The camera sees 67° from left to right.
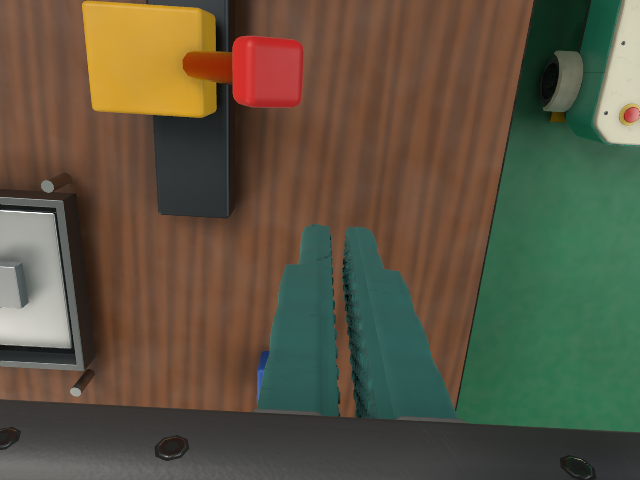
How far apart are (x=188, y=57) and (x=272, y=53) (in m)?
0.13

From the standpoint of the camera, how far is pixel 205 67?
0.32 metres

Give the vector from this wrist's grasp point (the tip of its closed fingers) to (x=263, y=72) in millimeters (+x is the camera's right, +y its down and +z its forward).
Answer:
(-37, -93, 44)

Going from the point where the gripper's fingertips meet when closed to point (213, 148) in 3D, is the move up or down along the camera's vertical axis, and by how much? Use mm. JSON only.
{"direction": "up", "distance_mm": 89}

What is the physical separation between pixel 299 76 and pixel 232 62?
0.05m

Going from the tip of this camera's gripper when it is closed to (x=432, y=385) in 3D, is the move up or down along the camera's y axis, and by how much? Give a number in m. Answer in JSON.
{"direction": "down", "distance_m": 0.026}

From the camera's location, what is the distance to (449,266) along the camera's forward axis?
0.52 m

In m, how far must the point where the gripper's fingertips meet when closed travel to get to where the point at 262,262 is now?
0.32

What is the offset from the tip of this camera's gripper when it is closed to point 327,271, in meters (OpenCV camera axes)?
(-0.005, 0.005, -0.050)

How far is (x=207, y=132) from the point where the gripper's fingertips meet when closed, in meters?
0.27

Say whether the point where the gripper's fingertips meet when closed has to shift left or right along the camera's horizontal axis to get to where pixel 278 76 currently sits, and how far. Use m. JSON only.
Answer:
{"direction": "left", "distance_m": 0.029}

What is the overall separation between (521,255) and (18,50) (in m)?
1.33

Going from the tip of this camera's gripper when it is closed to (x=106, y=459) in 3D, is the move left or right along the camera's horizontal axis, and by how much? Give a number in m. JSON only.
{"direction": "left", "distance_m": 0.036}

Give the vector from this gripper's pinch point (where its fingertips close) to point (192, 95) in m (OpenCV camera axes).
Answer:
(-0.107, -0.118, 0.168)

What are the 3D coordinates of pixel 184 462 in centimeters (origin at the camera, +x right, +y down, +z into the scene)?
(-1.9, 3.1, 6.6)

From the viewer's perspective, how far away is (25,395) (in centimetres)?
57.8

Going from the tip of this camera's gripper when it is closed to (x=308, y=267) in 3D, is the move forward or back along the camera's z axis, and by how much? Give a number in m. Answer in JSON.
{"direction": "back", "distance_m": 0.049}

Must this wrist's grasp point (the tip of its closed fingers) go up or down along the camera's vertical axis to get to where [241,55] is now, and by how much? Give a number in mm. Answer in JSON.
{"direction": "up", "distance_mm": 101}

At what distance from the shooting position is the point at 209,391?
0.57 metres

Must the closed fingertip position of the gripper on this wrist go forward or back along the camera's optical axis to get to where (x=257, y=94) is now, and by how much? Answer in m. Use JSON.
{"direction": "forward", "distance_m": 0.047}
